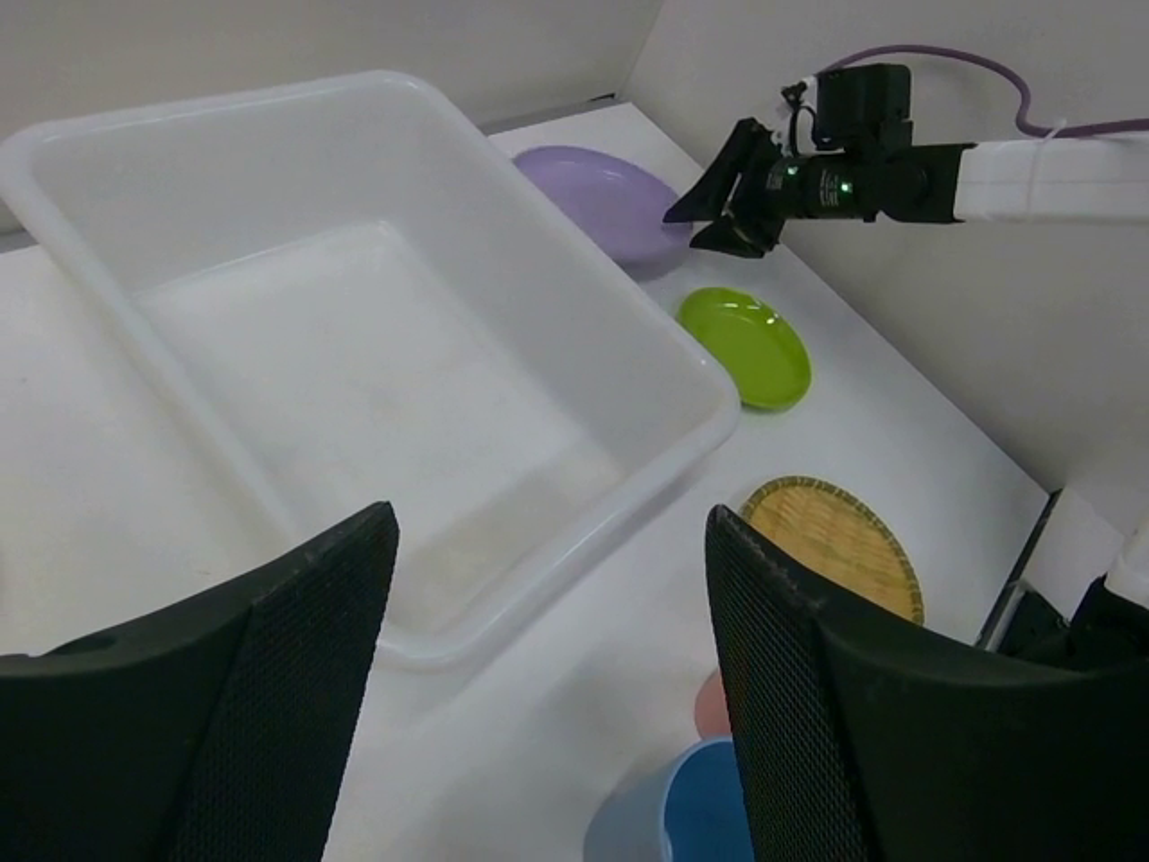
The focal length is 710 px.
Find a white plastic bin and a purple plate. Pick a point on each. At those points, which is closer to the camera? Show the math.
White plastic bin: pixel (342, 286), depth ≈ 57.7 cm
Purple plate: pixel (604, 193), depth ≈ 78.1 cm
Depths: 57.7 < 78.1
Closer: white plastic bin
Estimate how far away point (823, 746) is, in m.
0.077
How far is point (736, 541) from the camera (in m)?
0.121
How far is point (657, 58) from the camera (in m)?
0.890
